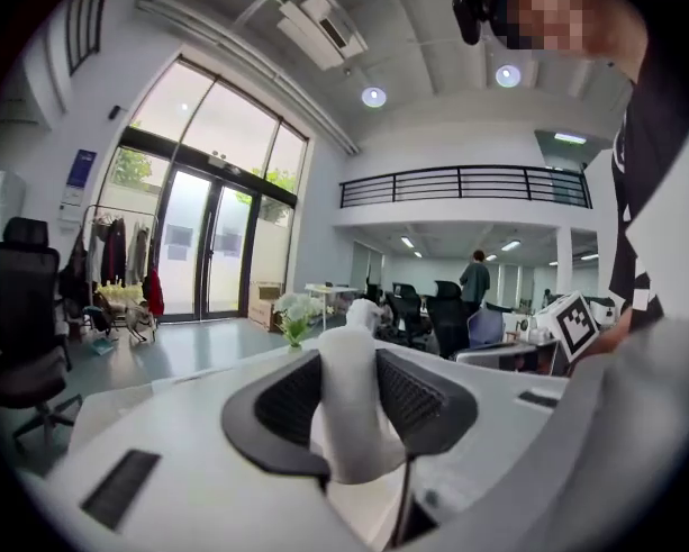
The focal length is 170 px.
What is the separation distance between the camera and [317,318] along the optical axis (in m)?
3.694

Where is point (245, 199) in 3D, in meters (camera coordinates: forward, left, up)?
(2.854, 1.933, 1.469)

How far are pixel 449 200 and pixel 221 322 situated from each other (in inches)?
205.49

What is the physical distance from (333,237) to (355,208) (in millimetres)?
1082

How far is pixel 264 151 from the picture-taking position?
2.949 meters

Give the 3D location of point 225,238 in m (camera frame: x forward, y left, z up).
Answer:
(2.661, 2.148, 0.650)

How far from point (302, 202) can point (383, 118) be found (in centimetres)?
384.9

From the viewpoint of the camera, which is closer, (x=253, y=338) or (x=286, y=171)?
(x=253, y=338)

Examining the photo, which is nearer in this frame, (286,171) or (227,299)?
(227,299)

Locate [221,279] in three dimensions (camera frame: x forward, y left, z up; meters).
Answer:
(2.705, 2.219, -0.078)

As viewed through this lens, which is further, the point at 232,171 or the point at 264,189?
the point at 264,189

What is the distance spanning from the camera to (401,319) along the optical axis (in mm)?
2259

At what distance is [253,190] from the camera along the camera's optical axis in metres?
2.920

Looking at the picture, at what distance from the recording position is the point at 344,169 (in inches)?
191.22

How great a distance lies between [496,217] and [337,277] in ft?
14.610

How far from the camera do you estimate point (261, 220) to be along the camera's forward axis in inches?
128.80

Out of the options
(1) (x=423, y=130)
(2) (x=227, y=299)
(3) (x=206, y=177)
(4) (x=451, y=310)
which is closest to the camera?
(4) (x=451, y=310)

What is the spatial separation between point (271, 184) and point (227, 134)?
136.1cm

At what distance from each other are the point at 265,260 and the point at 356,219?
2.521m

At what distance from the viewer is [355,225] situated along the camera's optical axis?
451.6 centimetres

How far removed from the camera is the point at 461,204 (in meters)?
3.064

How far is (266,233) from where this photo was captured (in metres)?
3.446

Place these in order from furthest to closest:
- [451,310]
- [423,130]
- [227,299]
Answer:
[423,130]
[227,299]
[451,310]
